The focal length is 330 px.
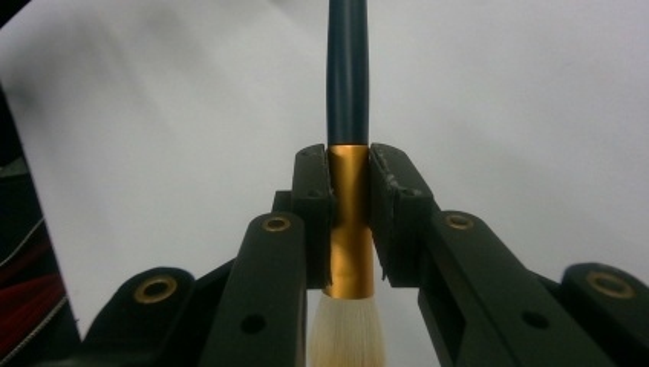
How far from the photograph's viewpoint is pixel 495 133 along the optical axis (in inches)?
7.15

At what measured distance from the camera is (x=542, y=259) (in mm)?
154

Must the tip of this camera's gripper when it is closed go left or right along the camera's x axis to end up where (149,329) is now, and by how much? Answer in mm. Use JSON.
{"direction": "left", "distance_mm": 35}

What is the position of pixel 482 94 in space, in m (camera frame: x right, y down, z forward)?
(0.092, -0.052, 0.192)

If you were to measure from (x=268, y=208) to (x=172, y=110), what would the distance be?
0.129 metres

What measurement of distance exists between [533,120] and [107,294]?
0.937ft

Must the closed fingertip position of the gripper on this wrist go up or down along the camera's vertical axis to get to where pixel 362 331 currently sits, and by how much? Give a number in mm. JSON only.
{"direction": "down", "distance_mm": 32}

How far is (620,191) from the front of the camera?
154 millimetres

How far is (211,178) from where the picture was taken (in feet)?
0.759

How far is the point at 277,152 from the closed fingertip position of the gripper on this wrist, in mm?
119

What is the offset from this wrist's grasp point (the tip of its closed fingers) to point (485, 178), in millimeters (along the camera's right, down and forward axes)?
(77, -9, 63)

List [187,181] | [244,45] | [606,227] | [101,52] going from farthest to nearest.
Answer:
[101,52] > [244,45] > [187,181] > [606,227]

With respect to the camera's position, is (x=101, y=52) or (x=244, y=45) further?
(x=101, y=52)

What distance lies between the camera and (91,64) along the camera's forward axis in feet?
1.068

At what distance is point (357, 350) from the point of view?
8.5cm

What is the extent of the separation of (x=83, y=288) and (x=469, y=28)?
1.033ft

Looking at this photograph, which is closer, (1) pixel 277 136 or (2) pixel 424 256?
(2) pixel 424 256

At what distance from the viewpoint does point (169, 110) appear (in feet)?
0.881

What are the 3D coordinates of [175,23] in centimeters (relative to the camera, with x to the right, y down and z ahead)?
(-13.8, -14.8, 30.6)

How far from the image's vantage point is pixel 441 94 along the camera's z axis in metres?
0.200

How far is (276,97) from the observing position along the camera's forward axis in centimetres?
23.9

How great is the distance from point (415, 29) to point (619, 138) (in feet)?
0.429

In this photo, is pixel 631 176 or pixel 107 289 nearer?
pixel 631 176

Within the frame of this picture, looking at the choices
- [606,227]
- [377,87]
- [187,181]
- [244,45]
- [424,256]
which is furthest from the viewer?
[244,45]

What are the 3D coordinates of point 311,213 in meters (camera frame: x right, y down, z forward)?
(-0.003, 0.007, 0.073)

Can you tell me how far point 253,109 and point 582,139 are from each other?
0.653ft

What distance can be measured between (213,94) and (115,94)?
110mm
